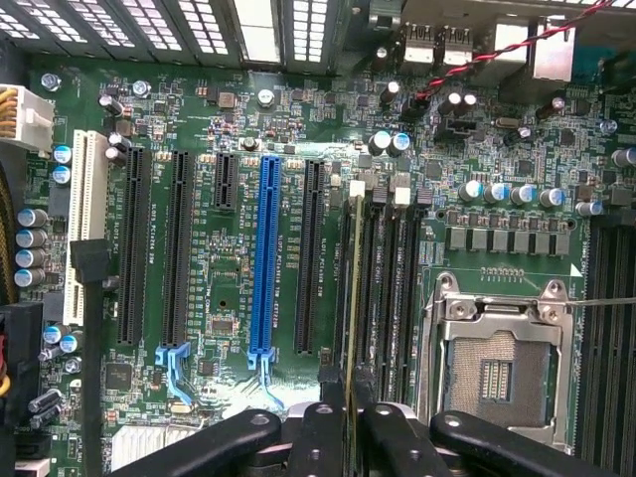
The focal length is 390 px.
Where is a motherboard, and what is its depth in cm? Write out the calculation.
Pixel: (296, 228)
Endpoints: (37, 266), (585, 289)
Size in the image = sqrt((585 - 37)**2 + (289 - 266)**2) = 548 px
True size ~ 26.7 cm
Depth = focal length * true size / size in the image = 390 * 26.7 / 548 = 19.0 cm
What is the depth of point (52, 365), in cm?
18.4
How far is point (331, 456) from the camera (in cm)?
8.2
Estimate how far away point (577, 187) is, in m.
0.19
